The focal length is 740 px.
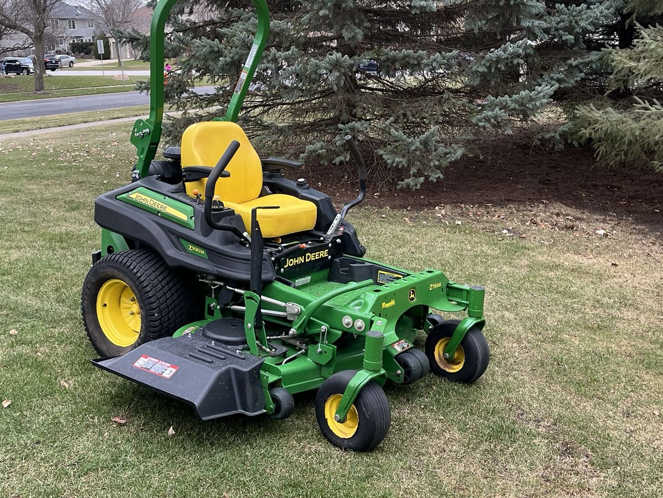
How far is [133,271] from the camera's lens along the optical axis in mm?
4154

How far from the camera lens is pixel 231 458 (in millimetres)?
3417

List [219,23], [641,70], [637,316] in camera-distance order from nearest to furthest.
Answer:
[637,316] → [641,70] → [219,23]

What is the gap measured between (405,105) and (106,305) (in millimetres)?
4928

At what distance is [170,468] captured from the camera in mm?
3324

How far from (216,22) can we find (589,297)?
18.9 ft

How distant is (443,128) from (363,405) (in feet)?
19.2

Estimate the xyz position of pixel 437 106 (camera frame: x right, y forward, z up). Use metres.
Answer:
(1.20, 8.34, 1.61)

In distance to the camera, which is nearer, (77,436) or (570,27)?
(77,436)

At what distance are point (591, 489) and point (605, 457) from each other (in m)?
0.31

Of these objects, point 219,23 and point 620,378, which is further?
point 219,23

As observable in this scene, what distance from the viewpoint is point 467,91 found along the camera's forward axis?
8770mm

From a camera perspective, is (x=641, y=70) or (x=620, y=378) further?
(x=641, y=70)

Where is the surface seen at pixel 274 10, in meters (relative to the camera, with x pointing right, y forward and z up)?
(-0.71, 9.16, 3.00)

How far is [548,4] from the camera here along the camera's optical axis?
8.85 meters

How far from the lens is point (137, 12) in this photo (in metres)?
71.4

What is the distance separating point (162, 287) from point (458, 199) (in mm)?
5496

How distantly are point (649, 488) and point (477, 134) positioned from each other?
6.03 meters

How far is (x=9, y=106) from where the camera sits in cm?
2363

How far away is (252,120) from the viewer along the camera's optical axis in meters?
8.87

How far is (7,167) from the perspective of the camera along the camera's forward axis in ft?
35.5

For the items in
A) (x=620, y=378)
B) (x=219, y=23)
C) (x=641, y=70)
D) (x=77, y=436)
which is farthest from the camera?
(x=219, y=23)

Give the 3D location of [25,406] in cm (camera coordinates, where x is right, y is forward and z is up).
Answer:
(-160, 381, -82)
